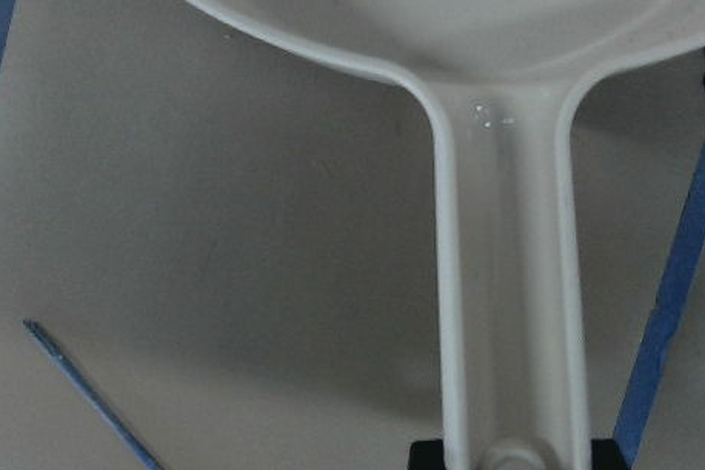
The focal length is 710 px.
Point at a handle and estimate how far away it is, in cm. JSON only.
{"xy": [513, 376], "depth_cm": 15.2}
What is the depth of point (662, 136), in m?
0.24
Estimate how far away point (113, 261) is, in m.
0.24
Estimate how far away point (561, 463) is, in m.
0.14
